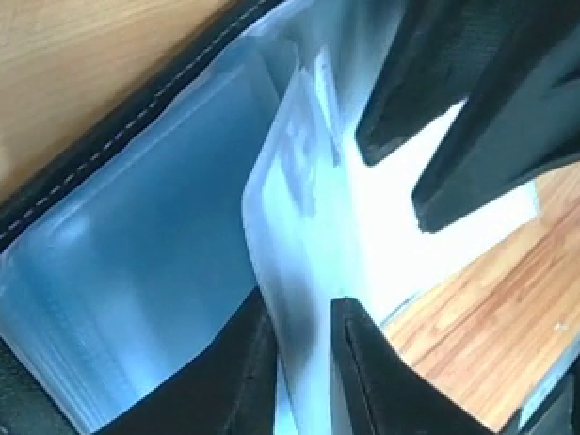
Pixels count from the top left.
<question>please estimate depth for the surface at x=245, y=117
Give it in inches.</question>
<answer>6.4in</answer>
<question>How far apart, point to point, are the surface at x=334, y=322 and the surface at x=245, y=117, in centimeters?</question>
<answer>5.2cm</answer>
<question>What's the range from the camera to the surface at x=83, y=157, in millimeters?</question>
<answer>140mm</answer>
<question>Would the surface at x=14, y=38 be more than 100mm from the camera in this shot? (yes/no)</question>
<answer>yes</answer>
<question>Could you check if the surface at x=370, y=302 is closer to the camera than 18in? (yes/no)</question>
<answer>yes</answer>
